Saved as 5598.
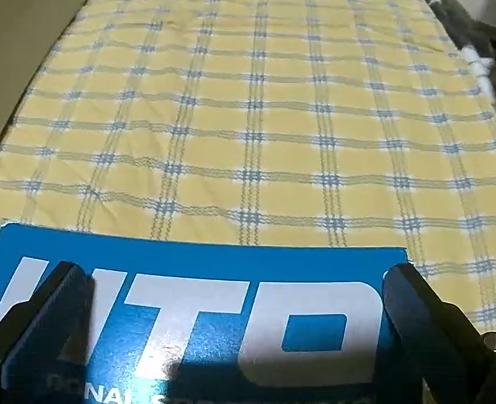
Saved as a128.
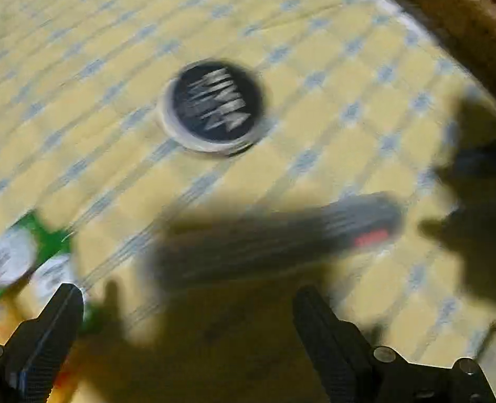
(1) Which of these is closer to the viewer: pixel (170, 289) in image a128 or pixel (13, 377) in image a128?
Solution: Pixel (13, 377) in image a128.
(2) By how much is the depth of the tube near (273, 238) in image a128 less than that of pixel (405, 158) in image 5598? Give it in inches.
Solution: 2.3 in.
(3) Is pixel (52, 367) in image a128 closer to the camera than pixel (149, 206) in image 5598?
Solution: Yes.
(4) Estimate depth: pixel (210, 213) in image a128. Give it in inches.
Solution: 6.3 in.
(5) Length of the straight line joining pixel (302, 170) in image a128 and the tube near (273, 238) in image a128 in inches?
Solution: 1.6 in.
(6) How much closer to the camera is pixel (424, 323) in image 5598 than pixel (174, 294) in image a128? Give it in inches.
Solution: 2.5 in.
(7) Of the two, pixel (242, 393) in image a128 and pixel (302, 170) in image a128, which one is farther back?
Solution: Pixel (302, 170) in image a128.
